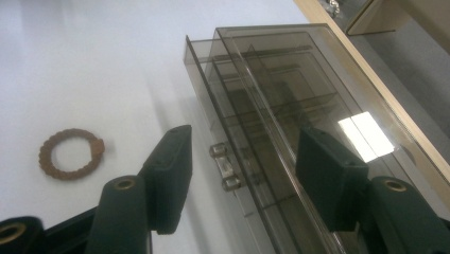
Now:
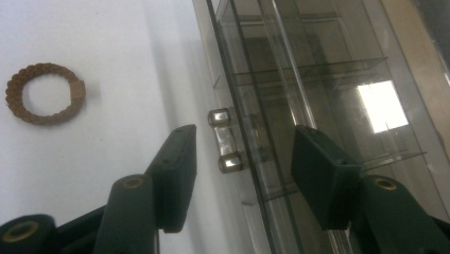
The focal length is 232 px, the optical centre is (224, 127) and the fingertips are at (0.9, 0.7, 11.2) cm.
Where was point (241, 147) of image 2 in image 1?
[238, 170]
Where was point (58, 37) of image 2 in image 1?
[79, 108]
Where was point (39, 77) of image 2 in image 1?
[65, 141]
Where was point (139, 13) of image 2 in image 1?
[142, 82]
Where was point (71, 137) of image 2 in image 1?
[93, 187]
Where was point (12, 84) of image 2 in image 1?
[44, 148]
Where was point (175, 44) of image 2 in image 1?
[173, 103]
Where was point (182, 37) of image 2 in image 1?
[178, 97]
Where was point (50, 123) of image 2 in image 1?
[75, 177]
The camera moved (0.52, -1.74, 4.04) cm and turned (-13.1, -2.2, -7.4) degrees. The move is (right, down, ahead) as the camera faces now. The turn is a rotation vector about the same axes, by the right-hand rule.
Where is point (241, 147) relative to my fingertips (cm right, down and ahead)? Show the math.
Match in image 1: (238, 170)
Lens distortion: small
With the camera's turn undone = (238, 170) rotated by (13.1, 2.2, 7.4) degrees = (244, 119)
Parallax in y = 119 − 147 = -28 px
Pixels from centre = 119 − 127 = -8 px
Depth = (focal length × move down − pixels from centre × move ahead) / parallax = (232 × (-1.74) − (-8) × 4.04) / (-28) = (-403.68 − (-32.32)) / (-28) = -371.36 / (-28) = 13.3 cm
Right of the camera = (x − centre x) × depth / focal length = (241 − 224) × 13.3 / 232 = 1.0 cm
Down from the camera = (y − centre y) × depth / focal length = (147 − 127) × 13.3 / 232 = 1.1 cm
Offset = (right, down, depth) − fingertips = (1.0, 1.1, 13.3) − (0.9, 0.7, 11.2) = (0.1, 0.4, 2.1) cm
Would the fingertips close on that exact spot? no
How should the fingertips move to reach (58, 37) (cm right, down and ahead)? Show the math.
Match in image 1: (79, 108)
Lens distortion: small
With the camera's turn undone = (79, 108) rotated by (13.1, 2.2, 7.4) degrees = (91, 35)
Parallax in x = 91 − 58 = 33 px
Pixels from centre = 91 − 224 = -133 px
Depth = (focal length × move right − pixels from centre × move ahead) / parallax = (232 × 0.52 − (-133) × 4.04) / 33 = (120.64 − (-537.32)) / 33 = 657.96 / 33 = 19.9 cm
Right of the camera ≈ -14.4 cm
Down from the camera ≈ -7.8 cm
Offset = (right, down, depth) − fingertips = (-14.4, -7.8, 19.9) − (0.9, 0.7, 11.2) = (-15.3, -8.5, 8.7) cm
Would the fingertips close on that exact spot? no
